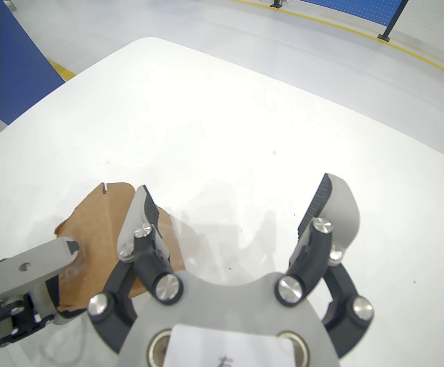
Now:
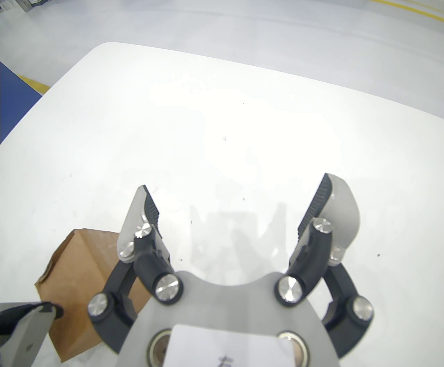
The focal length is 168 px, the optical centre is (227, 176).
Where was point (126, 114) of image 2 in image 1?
[172, 110]
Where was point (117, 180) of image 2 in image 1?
[161, 176]
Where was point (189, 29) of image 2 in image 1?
[213, 40]
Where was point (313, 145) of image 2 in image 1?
[359, 173]
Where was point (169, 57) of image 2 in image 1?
[218, 65]
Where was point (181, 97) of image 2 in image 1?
[230, 105]
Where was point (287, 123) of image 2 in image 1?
[334, 148]
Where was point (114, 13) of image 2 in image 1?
[141, 11]
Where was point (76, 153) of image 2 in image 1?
[115, 140]
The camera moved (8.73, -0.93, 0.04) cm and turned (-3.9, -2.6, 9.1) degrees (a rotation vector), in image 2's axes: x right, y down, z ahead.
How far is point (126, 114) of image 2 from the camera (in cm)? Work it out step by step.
In image 1: (172, 110)
Lens distortion: too large to triangulate
Estimated depth ≈ 32.1 cm
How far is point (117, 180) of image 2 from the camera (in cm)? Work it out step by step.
In image 1: (161, 176)
Lens distortion: too large to triangulate
Estimated depth ≈ 26.1 cm
